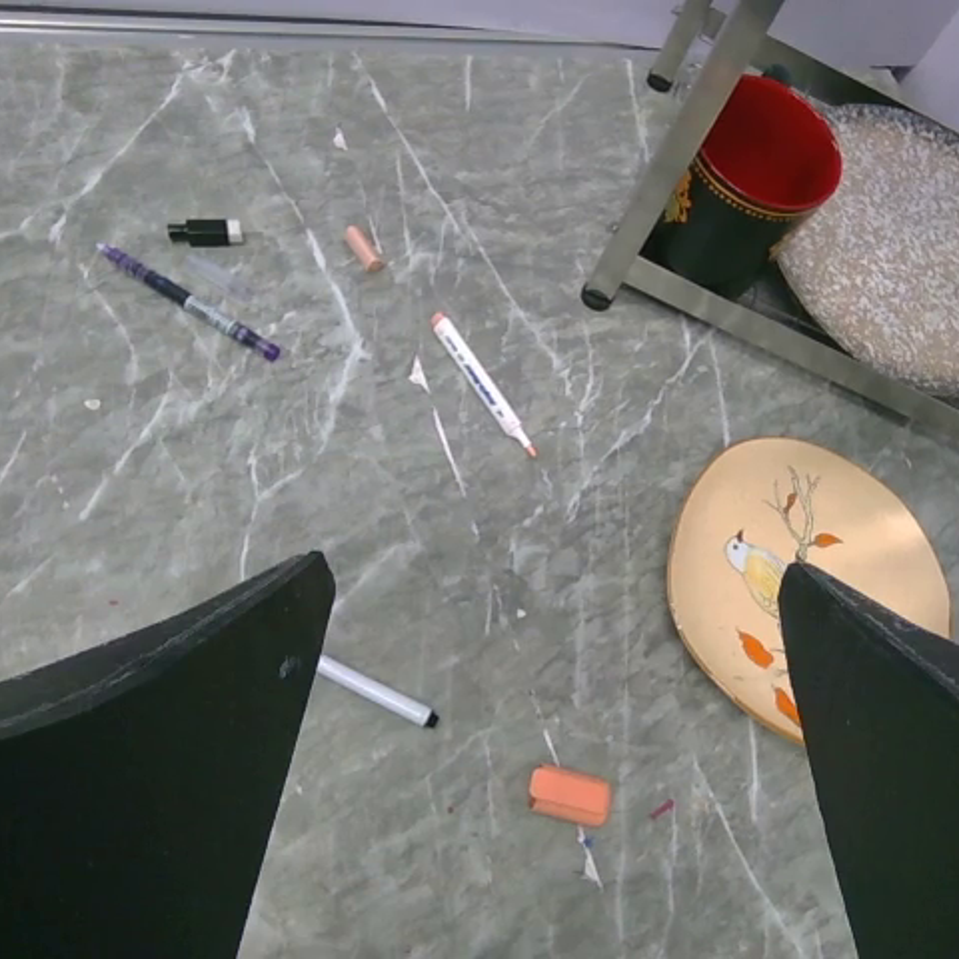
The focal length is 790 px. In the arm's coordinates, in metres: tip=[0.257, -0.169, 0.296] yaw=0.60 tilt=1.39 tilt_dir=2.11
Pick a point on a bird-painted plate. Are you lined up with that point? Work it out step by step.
Bird-painted plate: pixel (776, 500)
Where the gripper would land, going straight down: (383, 778)
Error right in the picture ≈ 0.230 m
Error up in the picture ≈ 0.186 m
Picture right, in the arm's axes = (cos(yaw), sin(yaw)) = (cos(0.60), sin(0.60)) = (0.825, 0.565)
Picture up, in the arm's axes = (-sin(yaw), cos(yaw)) = (-0.565, 0.825)
Move = error right · picture right + error up · picture up = 0.230 · (0.825, 0.565) + 0.186 · (-0.565, 0.825) = (0.085, 0.283) m
New position = tip + move = (0.257, -0.169) + (0.085, 0.283) = (0.342, 0.114) m
Length of the move = √(0.085² + 0.283²) = 0.295 m
Lined up (within 0.02 m)? 0.295 ≥ 0.02, so no
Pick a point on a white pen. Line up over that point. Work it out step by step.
White pen: pixel (442, 328)
Where the gripper would land, going straight down: (383, 778)
Error right in the picture ≈ 0.000 m
Error up in the picture ≈ 0.269 m
Picture right, in the arm's axes = (cos(yaw), sin(yaw)) = (cos(0.60), sin(0.60)) = (0.825, 0.565)
Picture up, in the arm's axes = (-sin(yaw), cos(yaw)) = (-0.565, 0.825)
Move = error right · picture right + error up · picture up = 0.000 · (0.825, 0.565) + 0.269 · (-0.565, 0.825) = (-0.152, 0.222) m
New position = tip + move = (0.257, -0.169) + (-0.152, 0.222) = (0.105, 0.053) m
Length of the move = √((-0.152)² + 0.222²) = 0.269 m
Lined up before moving (within 0.02 m)? 0.269 ≥ 0.02, so no
